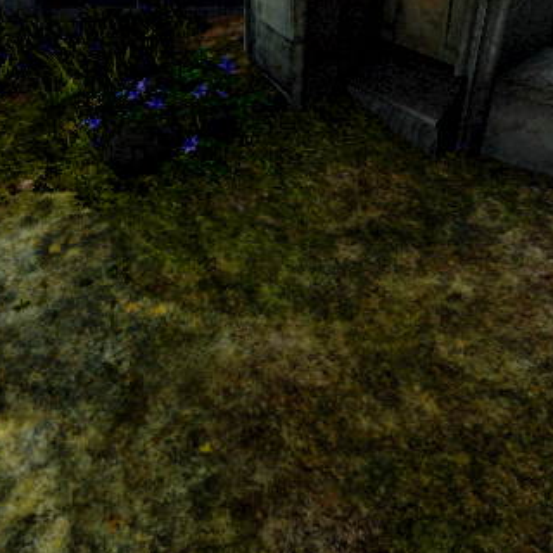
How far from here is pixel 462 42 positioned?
11.6 ft

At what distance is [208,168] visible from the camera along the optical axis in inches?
136

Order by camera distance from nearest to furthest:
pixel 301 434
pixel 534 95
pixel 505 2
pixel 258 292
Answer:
pixel 301 434
pixel 258 292
pixel 505 2
pixel 534 95

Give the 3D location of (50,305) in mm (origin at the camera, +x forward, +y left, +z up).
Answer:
(2930, 1221, -153)

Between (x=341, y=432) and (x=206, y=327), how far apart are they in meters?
0.88

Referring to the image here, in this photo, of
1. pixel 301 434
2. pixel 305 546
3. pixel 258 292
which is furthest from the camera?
pixel 258 292

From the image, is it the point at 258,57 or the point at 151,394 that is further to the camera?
the point at 258,57

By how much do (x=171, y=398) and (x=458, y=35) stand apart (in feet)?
9.63

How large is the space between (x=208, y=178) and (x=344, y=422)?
1.88 meters

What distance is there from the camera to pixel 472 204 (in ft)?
11.8

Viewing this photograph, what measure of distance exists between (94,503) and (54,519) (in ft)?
0.54

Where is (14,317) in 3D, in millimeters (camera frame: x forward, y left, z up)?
(2888, 1400, -215)

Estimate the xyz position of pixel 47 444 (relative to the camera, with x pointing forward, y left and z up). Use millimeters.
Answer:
(2444, 1032, -754)

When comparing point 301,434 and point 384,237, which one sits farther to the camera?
point 384,237

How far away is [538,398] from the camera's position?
252 centimetres

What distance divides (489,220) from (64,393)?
2640 mm

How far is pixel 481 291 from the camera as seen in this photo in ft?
9.97

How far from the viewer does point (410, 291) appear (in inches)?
120

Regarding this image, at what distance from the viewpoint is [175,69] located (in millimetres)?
4413

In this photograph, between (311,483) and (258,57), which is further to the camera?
(258,57)

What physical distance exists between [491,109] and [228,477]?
115 inches

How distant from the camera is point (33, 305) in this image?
294cm

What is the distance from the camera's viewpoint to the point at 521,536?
6.91ft
